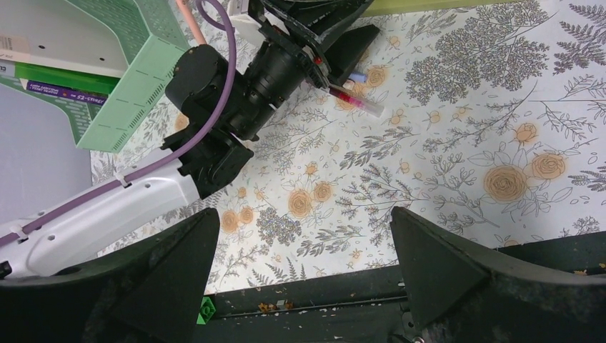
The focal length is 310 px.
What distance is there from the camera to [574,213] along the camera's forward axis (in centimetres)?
29.6

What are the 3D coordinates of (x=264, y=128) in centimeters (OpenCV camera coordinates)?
(-6.9, -7.7, 50.7)

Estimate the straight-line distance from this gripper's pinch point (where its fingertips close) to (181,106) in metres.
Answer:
0.207

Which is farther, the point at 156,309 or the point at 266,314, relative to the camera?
the point at 266,314

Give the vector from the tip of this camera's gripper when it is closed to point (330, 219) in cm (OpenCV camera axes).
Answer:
(3.5, 4.4, 28.4)

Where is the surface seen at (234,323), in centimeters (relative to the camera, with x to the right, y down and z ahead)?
(-11.9, 24.6, 51.0)

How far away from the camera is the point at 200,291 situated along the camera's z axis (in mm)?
123

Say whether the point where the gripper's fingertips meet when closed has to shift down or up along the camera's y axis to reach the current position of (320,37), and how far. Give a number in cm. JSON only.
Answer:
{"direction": "up", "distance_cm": 15.8}

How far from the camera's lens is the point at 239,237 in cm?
52.0

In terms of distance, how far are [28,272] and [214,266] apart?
29.6 cm

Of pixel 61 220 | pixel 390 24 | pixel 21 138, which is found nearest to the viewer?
pixel 61 220

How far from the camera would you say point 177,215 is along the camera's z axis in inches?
24.00

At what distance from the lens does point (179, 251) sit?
10.3 centimetres

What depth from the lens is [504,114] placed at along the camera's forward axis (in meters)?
0.331

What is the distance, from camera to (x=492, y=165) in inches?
13.19

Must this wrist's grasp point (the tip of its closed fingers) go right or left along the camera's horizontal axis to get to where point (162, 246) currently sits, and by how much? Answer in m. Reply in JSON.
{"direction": "left", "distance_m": 0.043}

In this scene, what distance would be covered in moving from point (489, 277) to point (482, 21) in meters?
0.379

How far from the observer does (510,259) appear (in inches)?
3.27

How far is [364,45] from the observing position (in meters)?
0.381

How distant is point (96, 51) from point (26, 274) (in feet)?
1.534

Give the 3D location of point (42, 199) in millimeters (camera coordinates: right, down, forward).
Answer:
(-668, 61, 774)

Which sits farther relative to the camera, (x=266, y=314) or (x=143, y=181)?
(x=266, y=314)

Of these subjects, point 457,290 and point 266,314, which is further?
point 266,314

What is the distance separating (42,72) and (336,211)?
1.806ft

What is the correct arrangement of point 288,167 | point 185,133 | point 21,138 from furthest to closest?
point 21,138, point 288,167, point 185,133

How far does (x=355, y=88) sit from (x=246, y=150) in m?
0.175

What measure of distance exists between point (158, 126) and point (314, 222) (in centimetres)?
43.3
